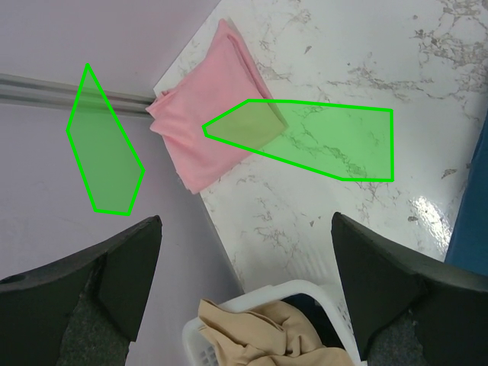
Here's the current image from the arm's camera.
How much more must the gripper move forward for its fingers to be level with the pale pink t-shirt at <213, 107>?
309 millimetres
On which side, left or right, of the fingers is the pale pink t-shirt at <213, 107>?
left
